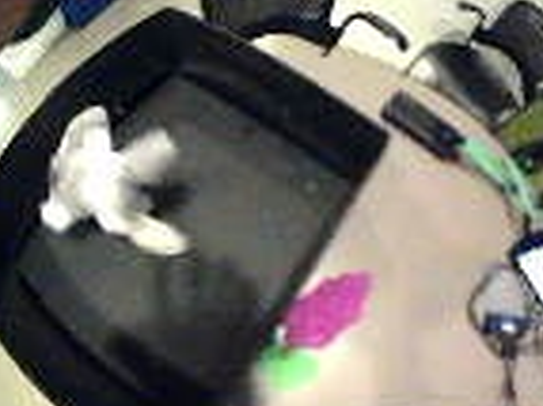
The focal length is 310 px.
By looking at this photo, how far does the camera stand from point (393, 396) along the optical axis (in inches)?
12.88

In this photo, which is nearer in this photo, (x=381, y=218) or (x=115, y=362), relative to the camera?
(x=115, y=362)

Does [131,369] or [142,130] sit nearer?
[131,369]

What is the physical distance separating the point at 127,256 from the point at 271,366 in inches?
8.36

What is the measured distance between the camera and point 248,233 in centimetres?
38.1

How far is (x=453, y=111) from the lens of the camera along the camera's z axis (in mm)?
539

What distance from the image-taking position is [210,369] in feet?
1.016

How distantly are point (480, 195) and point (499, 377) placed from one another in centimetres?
33.2

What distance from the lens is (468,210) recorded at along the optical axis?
0.456 m

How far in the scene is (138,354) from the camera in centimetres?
30.6

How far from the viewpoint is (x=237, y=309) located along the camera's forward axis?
13.51 inches

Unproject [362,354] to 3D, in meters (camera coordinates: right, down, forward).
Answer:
(0.107, 0.190, 0.346)

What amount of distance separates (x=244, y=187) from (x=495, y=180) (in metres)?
0.473

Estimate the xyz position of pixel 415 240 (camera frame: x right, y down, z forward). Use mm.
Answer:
(209, 54, 417)

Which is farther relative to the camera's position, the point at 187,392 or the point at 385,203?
the point at 385,203

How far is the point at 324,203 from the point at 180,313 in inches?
8.97

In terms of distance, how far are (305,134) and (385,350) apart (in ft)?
1.011

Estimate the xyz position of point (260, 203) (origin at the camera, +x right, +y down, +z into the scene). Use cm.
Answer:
(-1.5, 0.0, 39.9)

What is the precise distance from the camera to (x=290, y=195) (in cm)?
40.8

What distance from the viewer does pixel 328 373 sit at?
333 millimetres

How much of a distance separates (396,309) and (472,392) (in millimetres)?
196
